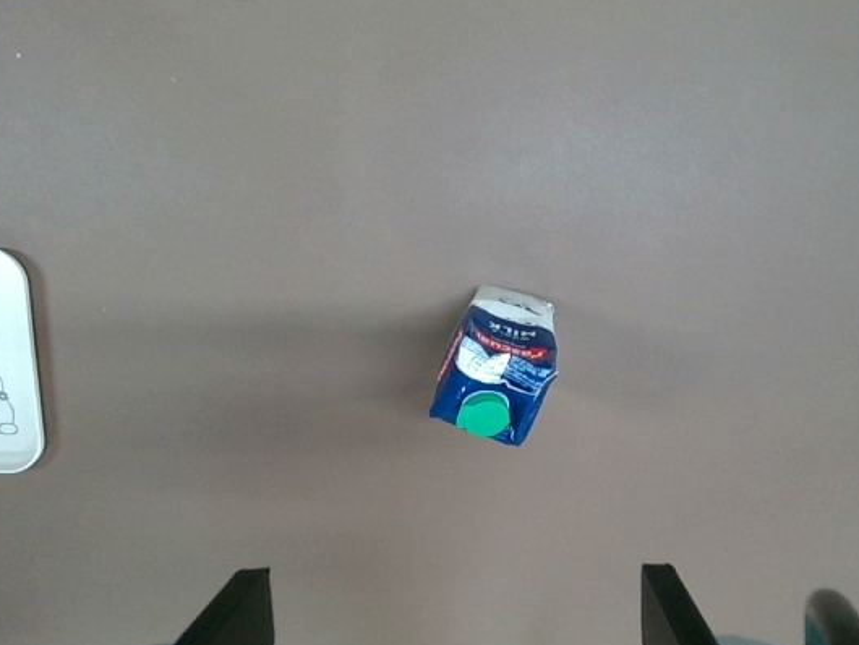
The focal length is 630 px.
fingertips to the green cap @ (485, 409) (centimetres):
24.9
